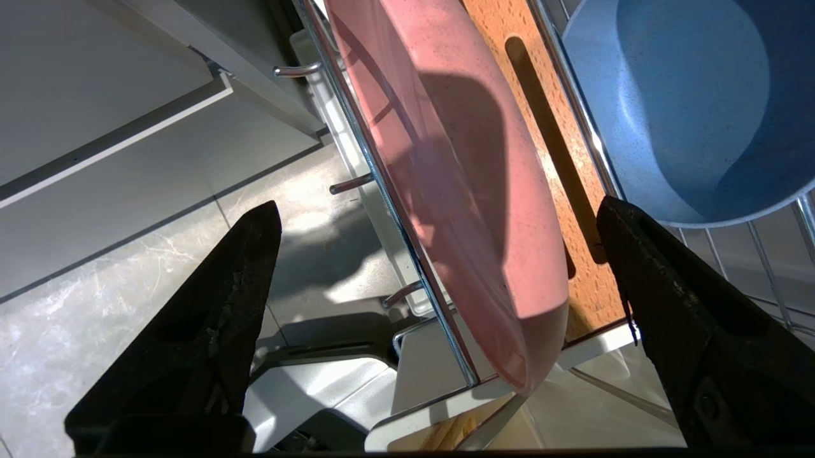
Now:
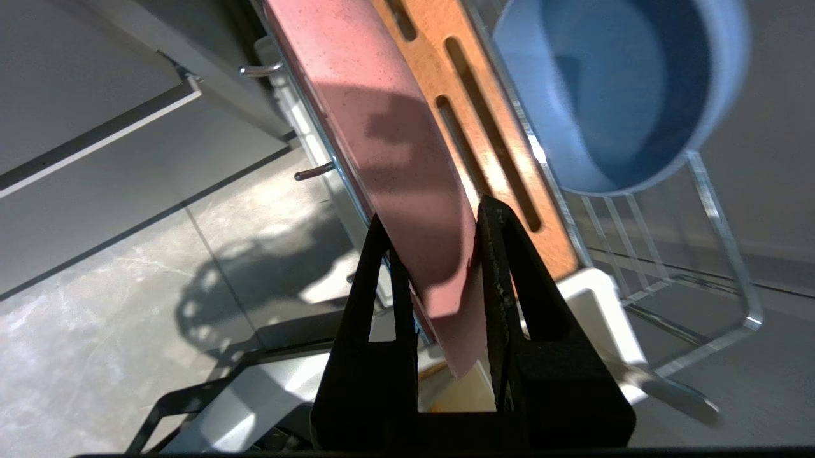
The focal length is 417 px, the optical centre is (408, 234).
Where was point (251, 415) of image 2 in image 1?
[271, 417]
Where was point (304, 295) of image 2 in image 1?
[330, 294]
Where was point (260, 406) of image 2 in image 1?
[281, 409]
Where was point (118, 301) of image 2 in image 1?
[148, 290]
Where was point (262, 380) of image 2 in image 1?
[283, 382]
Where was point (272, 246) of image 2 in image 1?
[300, 243]
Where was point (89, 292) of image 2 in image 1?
[121, 280]
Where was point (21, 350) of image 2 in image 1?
[57, 332]
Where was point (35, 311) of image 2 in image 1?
[71, 295]
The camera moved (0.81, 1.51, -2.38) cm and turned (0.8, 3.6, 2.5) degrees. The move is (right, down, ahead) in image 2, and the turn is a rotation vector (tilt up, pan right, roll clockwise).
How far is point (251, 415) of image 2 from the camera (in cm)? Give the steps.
Match in image 1: (271, 417)
Lens distortion: small
With the camera's turn undone = (271, 417) rotated by (-0.8, -3.6, -2.5) degrees = (249, 435)
Disparity in y = 435 − 415 = 20 px
Pixels from centre = 435 − 234 = 201 px
Depth = (focal length × move down − pixels from centre × move ahead) ÷ disparity = (417 × 1.51 − 201 × (-2.38)) ÷ 20 = (629.67 − (-478.38)) ÷ 20 = 1108.05 ÷ 20 = 55.4 cm
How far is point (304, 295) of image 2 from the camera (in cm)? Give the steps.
Match in image 1: (330, 294)
Lens distortion: small
With the camera's turn undone = (330, 294) rotated by (-0.8, -3.6, -2.5) degrees = (305, 305)
Disparity in y = 305 − 295 = 10 px
Pixels from centre = 305 − 234 = 71 px
Depth = (focal length × move down − pixels from centre × move ahead) ÷ disparity = (417 × 1.51 − 71 × (-2.38)) ÷ 10 = (629.67 − (-168.98)) ÷ 10 = 798.65 ÷ 10 = 79.9 cm
